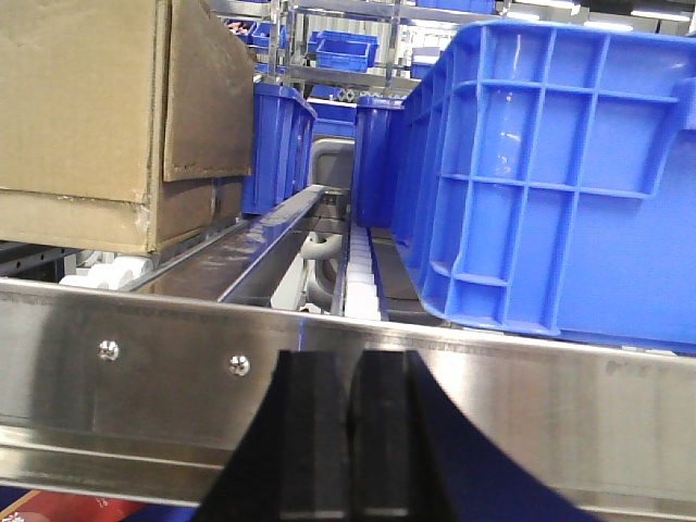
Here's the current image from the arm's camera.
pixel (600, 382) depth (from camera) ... 24.0 cm.
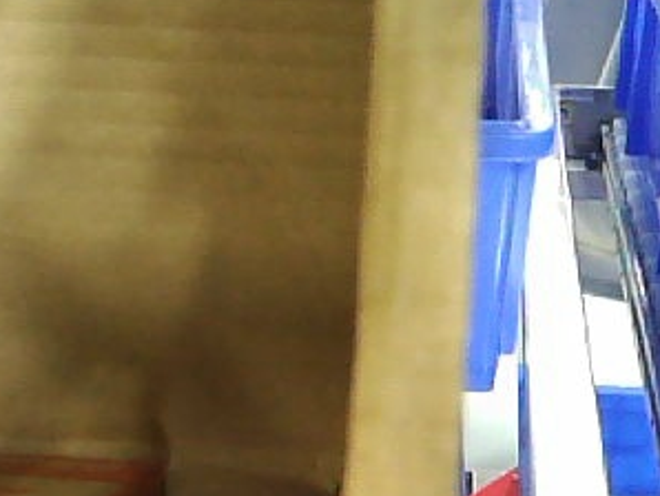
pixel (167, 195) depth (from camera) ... 25.7 cm.
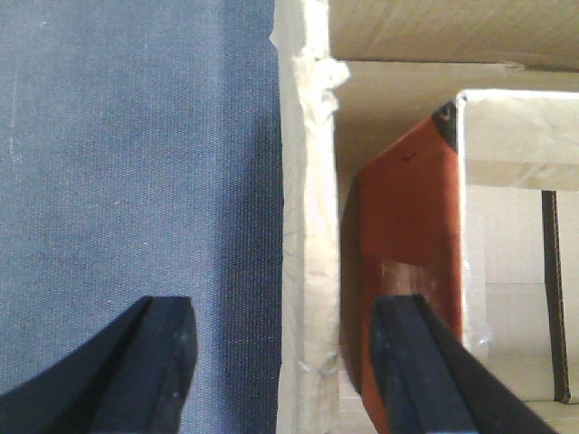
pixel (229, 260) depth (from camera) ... 30.1 cm.
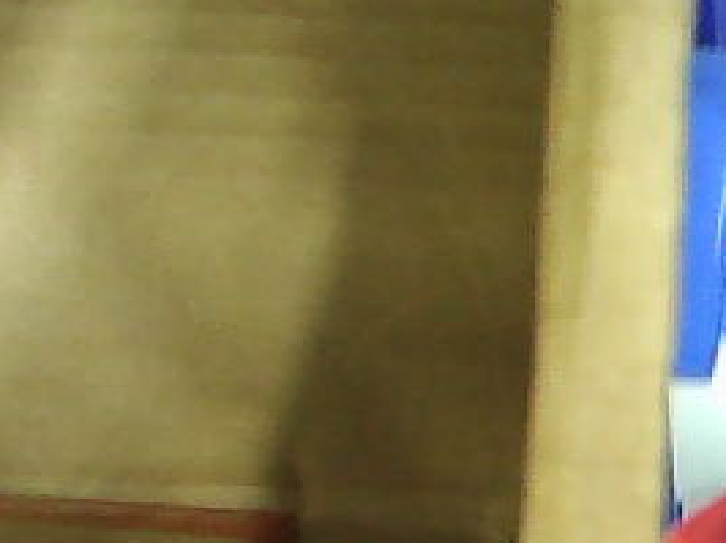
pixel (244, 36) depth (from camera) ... 26.1 cm.
